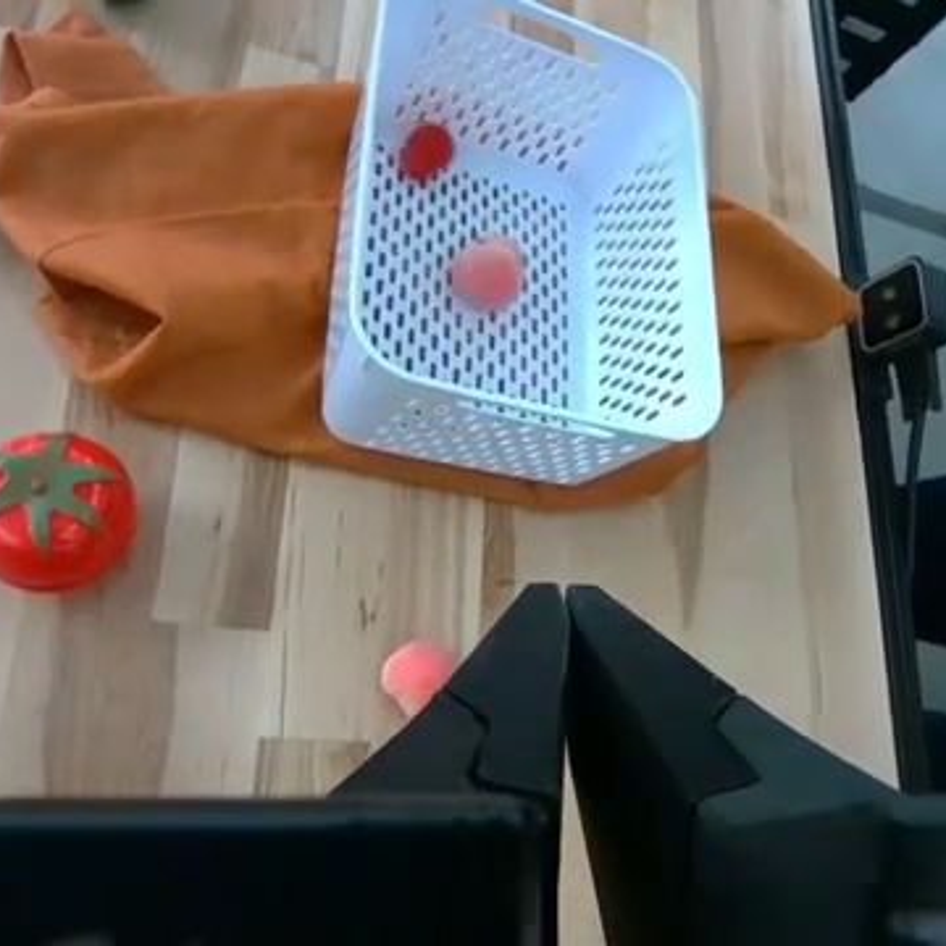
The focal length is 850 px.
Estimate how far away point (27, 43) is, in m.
0.344
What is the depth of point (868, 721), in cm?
43.8
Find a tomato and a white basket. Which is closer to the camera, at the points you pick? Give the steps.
Tomato: at (48, 500), depth ≈ 27.5 cm
White basket: at (490, 369), depth ≈ 39.8 cm
Comparison: 27.5 < 39.8
Closer to the camera: tomato
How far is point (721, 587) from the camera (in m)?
0.425
